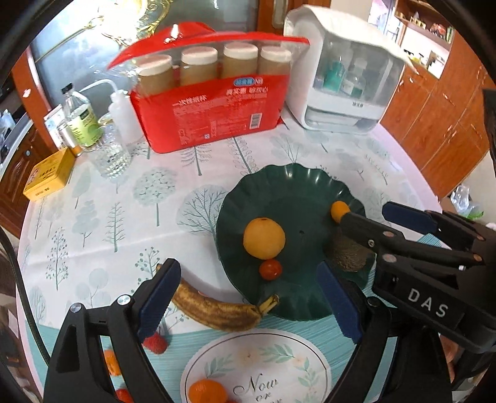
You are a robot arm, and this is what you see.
**Question:** Which of the round yellow-orange fruit at x=264, y=238 or the red cherry tomato at x=271, y=269 would be the wrong answer to 'which is bigger in real life?'
**Answer:** the red cherry tomato

**Question:** Would someone be mistaken to describe the red cherry tomato at x=271, y=269 as smaller than the round yellow-orange fruit at x=264, y=238?
**Answer:** no

**Question:** If pixel rows were numbered from the bottom of the photo upward, which of the long brown spotted banana or the round yellow-orange fruit at x=264, y=238 would sit on a higher-numbered row?
**Answer:** the round yellow-orange fruit

